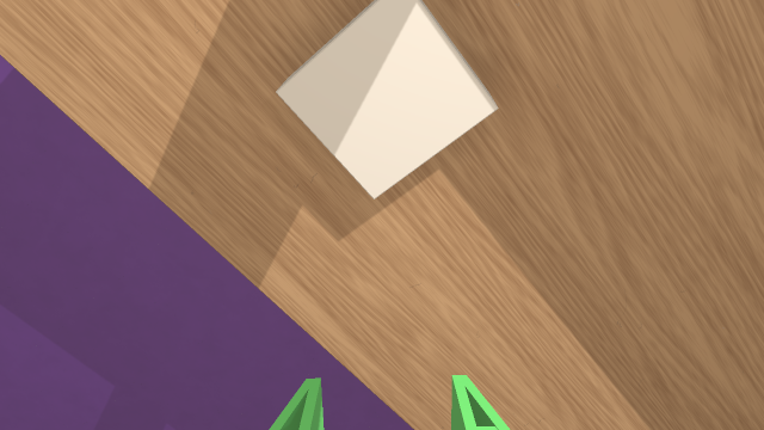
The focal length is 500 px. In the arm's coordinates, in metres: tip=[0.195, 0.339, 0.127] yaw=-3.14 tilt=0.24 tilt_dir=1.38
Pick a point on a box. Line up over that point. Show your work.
Box: at (387, 93)
Where the gripper would land: (397, 112)
Offset right in the picture ≈ -0.006 m
Offset up in the picture ≈ 0.011 m
Picture right, in the arm's axes = (cos(yaw), sin(yaw)) = (cos(-3.14), sin(-3.14)) = (-1.000, -0.002)
Picture up, in the arm's axes = (-sin(yaw), cos(yaw)) = (0.002, -1.000)
Move = offset right × picture right + offset up × picture up = -0.006 × (-1.000, -0.002) + 0.011 × (0.002, -1.000) = (0.006, -0.011) m
Target = tip + move = (0.195, 0.339) + (0.006, -0.011) = (0.201, 0.328) m
Distance to move = √(0.006² + (-0.011)²) = 0.013 m
Lined up already (within 0.02 m)? 0.013 < 0.02, so yes
